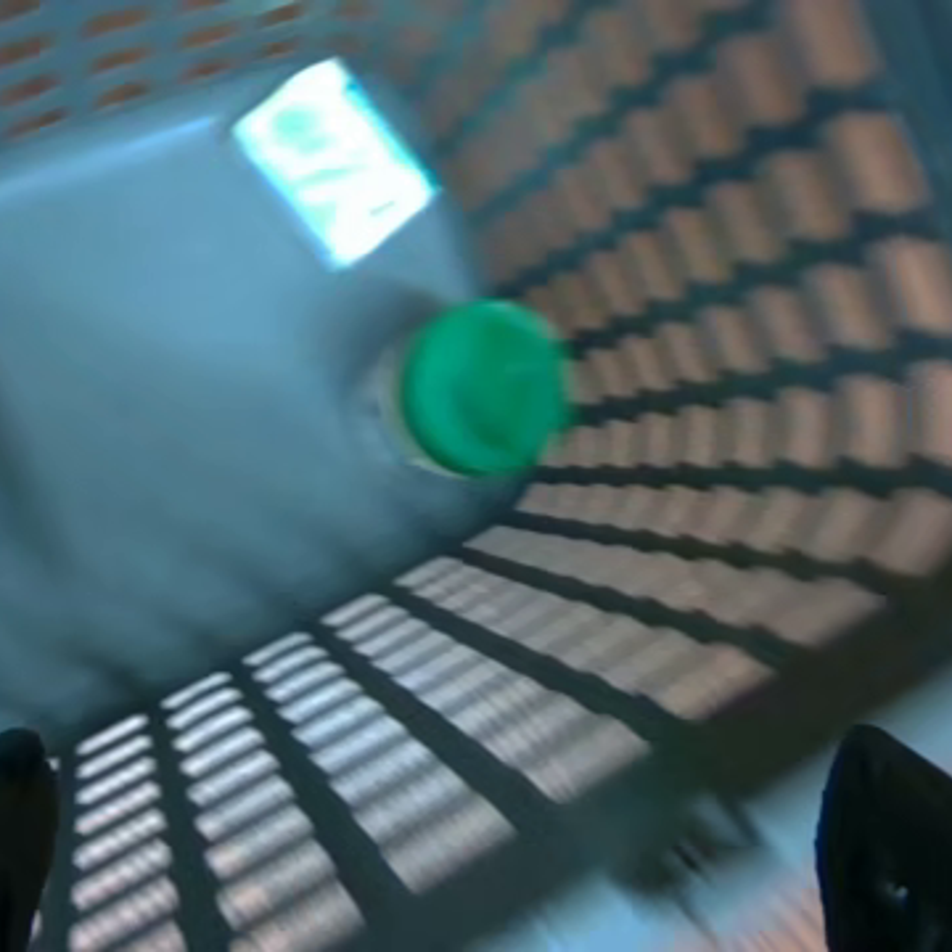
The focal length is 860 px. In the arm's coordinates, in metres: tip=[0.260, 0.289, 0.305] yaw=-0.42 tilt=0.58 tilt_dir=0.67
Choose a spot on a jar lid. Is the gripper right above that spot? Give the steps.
Jar lid: pixel (487, 405)
Going straight down, the gripper lands at: (183, 588)
Gap right in the image ≈ 0.103 m
Gap up in the image ≈ 0.073 m
Image right, in the arm's axes = (cos(yaw), sin(yaw)) = (cos(-0.42), sin(-0.42)) = (0.913, -0.408)
Image up, in the arm's axes = (-sin(yaw), cos(yaw)) = (0.408, 0.913)
Move = gap right * image right + gap up * image up = 0.103 * (0.913, -0.408) + 0.073 * (0.408, 0.913) = (0.124, 0.025) m
Target = tip + move = (0.260, 0.289) + (0.124, 0.025) = (0.384, 0.314) m
Distance to move = sqrt(0.124^2 + 0.025^2) = 0.126 m
Lined up (within 0.02 m)? 0.126 >= 0.02, so no
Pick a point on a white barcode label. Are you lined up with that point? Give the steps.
White barcode label: pixel (316, 141)
Going straight down, the gripper lands at: (183, 588)
Gap right in the image ≈ 0.054 m
Gap up in the image ≈ 0.203 m
Image right, in the arm's axes = (cos(yaw), sin(yaw)) = (cos(-0.42), sin(-0.42)) = (0.913, -0.408)
Image up, in the arm's axes = (-sin(yaw), cos(yaw)) = (0.408, 0.913)
Move = gap right * image right + gap up * image up = 0.054 * (0.913, -0.408) + 0.203 * (0.408, 0.913) = (0.132, 0.163) m
Target = tip + move = (0.260, 0.289) + (0.132, 0.163) = (0.392, 0.452) m
Distance to move = sqrt(0.132^2 + 0.163^2) = 0.210 m
Lined up (within 0.02 m)? 0.210 >= 0.02, so no
